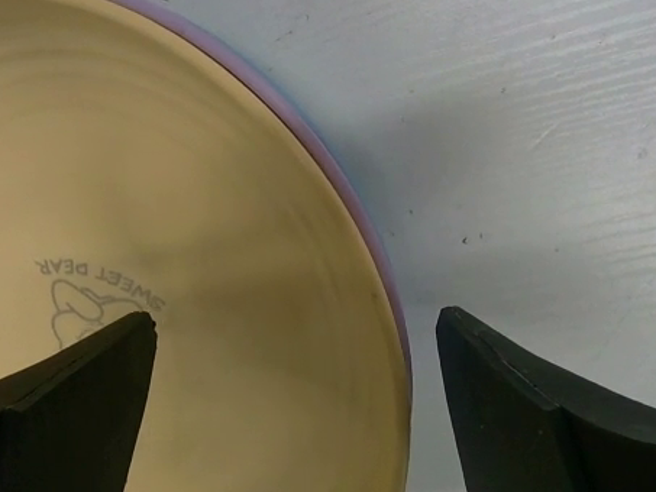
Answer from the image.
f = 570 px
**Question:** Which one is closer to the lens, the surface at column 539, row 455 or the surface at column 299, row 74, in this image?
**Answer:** the surface at column 539, row 455

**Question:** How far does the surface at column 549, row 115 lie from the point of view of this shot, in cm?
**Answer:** approx. 15.0cm

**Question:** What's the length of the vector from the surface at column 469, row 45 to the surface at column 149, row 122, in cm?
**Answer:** approx. 8.4cm

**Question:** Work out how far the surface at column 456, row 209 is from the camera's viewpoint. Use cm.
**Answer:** approx. 16.3cm

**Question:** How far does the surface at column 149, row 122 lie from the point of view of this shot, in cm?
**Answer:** approx. 14.4cm

